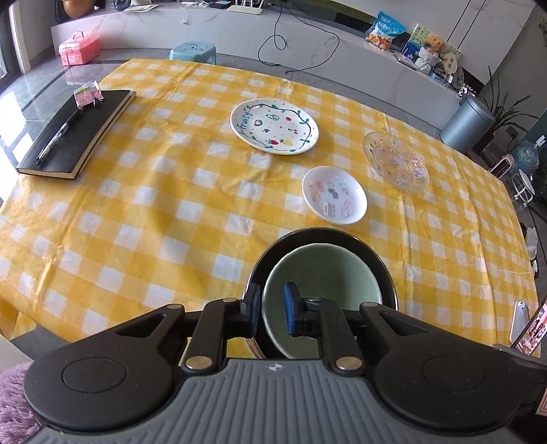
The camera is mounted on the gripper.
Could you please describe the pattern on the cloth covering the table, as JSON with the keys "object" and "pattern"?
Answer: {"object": "tablecloth", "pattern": "checked"}
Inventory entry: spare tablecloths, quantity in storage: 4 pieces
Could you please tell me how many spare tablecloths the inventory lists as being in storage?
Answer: The inventory lists 4 pieces in storage.
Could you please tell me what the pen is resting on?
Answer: The black notebook.
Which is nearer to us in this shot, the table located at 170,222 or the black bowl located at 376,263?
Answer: black bowl
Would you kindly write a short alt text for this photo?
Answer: A black gripper over a table with a yellow checked cloth, set with plates, bowls and a notebook.
